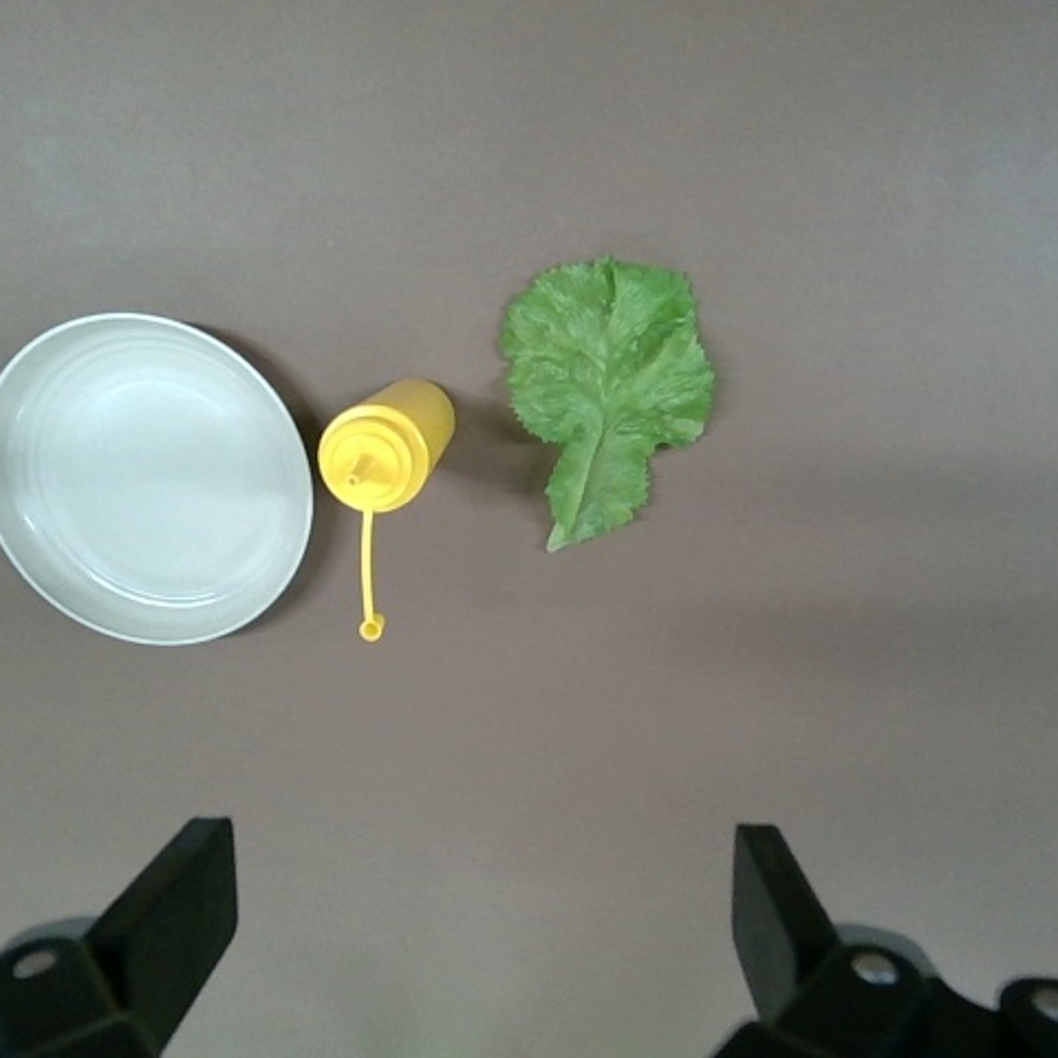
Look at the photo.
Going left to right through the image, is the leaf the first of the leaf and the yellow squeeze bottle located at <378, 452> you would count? no
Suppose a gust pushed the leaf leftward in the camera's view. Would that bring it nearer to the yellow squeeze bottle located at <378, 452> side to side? yes
